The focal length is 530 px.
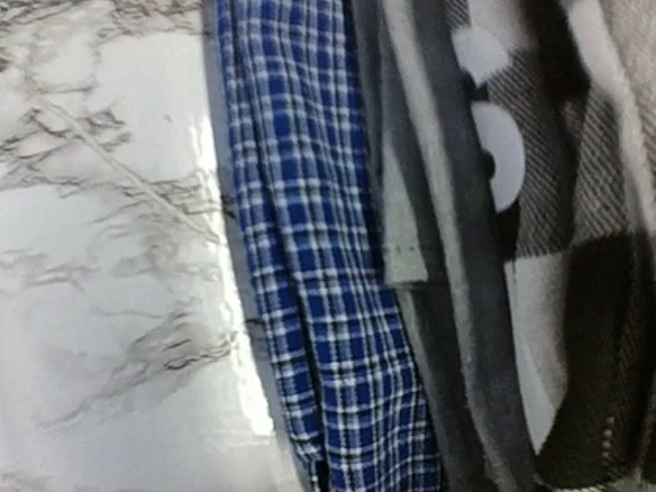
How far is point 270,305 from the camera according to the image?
4.23 inches

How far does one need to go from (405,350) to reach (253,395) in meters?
0.04

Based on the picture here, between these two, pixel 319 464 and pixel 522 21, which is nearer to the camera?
pixel 522 21

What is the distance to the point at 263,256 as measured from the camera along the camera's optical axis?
0.11 metres

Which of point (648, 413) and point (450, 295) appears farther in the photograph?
point (450, 295)

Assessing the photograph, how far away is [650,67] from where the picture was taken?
57 mm

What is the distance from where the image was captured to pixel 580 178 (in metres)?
0.07

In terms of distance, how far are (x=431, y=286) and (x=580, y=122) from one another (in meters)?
0.05

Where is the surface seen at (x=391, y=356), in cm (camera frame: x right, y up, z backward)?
(1.3, -2.3, -10.8)

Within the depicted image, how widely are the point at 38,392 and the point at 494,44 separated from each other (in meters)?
0.12

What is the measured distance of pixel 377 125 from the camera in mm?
111

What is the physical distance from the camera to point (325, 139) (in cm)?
11.0

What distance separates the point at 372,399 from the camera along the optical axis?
0.10m

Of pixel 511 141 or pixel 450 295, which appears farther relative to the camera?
pixel 450 295

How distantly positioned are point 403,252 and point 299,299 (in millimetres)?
23

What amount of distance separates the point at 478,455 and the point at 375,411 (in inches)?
1.09

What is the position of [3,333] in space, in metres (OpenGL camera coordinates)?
(-0.078, -0.020, -0.110)

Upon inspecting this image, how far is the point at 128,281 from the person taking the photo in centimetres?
12.0

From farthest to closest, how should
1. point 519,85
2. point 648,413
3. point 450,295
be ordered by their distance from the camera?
point 450,295 > point 519,85 > point 648,413

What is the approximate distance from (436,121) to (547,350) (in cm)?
4.6

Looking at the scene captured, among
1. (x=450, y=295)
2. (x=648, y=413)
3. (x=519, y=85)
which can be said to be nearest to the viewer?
(x=648, y=413)

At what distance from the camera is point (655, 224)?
2.15 inches

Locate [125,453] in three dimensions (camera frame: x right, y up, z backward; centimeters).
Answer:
(-4.9, -4.8, -11.3)
